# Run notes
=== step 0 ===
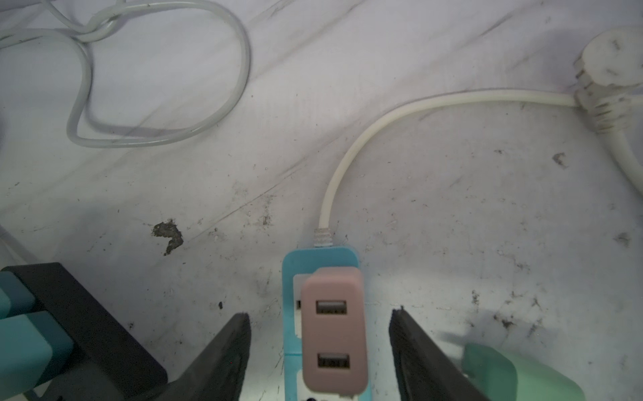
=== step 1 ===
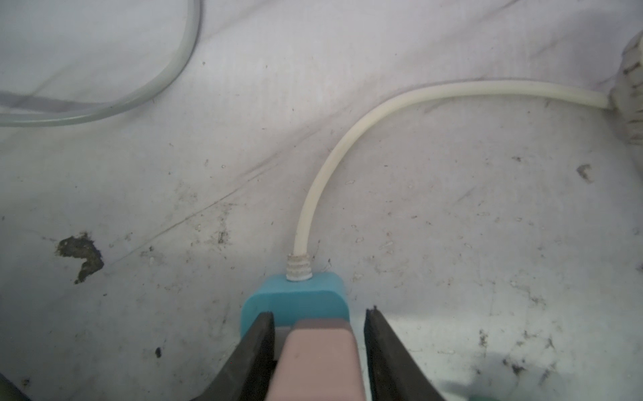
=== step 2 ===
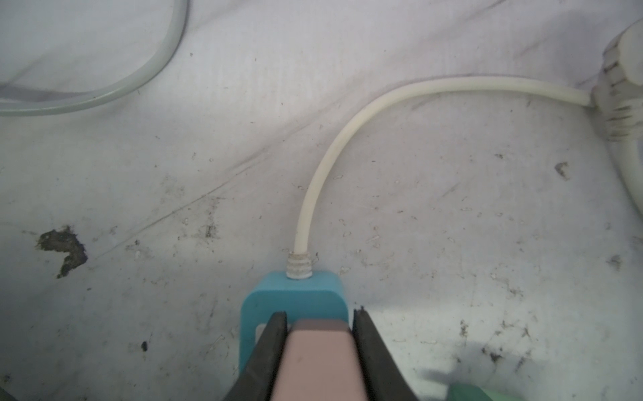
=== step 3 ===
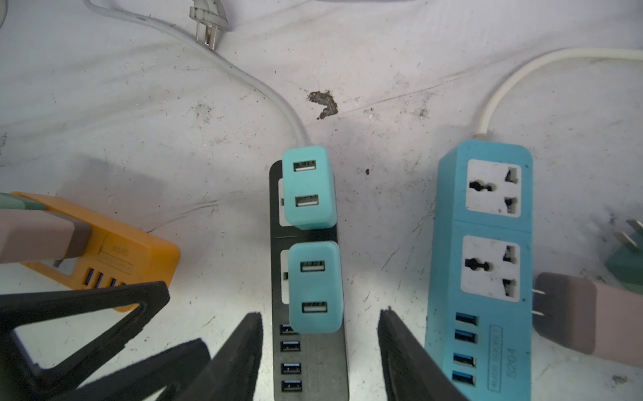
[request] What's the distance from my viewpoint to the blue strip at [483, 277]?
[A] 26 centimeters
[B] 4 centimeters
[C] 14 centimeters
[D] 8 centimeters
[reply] C
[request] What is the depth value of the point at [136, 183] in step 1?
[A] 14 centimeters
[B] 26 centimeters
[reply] A
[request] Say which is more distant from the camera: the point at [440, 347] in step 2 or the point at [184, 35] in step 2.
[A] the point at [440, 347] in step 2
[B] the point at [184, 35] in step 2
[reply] B
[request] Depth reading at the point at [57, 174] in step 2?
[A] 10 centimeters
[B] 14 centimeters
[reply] B
